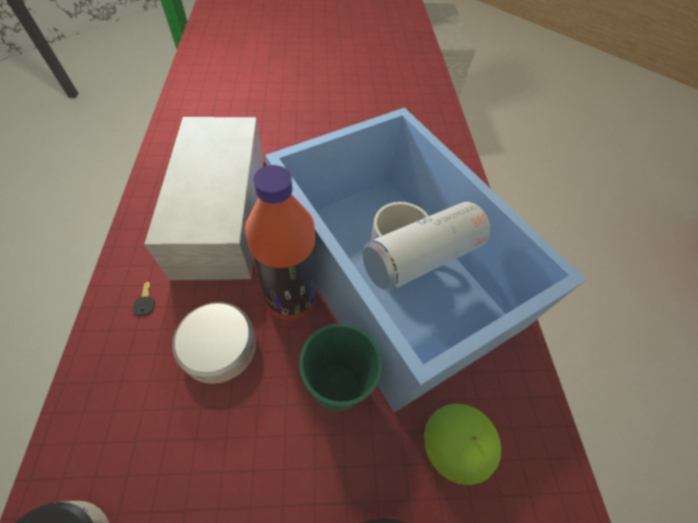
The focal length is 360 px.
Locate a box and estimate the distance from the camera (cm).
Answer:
(208, 200), 42.5 cm

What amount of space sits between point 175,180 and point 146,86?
2.138m

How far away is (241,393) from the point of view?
38.3cm

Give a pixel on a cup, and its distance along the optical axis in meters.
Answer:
(340, 366), 0.404 meters

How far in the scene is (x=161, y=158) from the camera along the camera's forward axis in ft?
1.867

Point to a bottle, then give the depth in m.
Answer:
(282, 245), 0.310 m

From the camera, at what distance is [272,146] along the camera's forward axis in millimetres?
602

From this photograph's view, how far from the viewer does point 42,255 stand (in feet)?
4.689

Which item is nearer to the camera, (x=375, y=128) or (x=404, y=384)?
(x=404, y=384)

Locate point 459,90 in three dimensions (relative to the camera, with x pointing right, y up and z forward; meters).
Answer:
(0.467, 0.726, 1.548)

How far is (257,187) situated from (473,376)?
31.6cm

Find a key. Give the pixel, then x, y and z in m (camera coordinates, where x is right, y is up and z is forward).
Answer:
(144, 302), at (-0.252, -0.051, 0.430)

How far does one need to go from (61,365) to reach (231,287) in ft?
0.658

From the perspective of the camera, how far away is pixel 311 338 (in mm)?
329

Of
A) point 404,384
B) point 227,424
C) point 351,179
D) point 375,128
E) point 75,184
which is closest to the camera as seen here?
point 404,384

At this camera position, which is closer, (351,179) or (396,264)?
(396,264)

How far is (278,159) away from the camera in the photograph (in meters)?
0.413

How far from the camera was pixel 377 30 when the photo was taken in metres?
0.838

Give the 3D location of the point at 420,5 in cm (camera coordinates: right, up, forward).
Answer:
(17.9, 64.5, 91.9)

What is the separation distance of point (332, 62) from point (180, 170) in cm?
46.3

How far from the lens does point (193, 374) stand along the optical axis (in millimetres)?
361
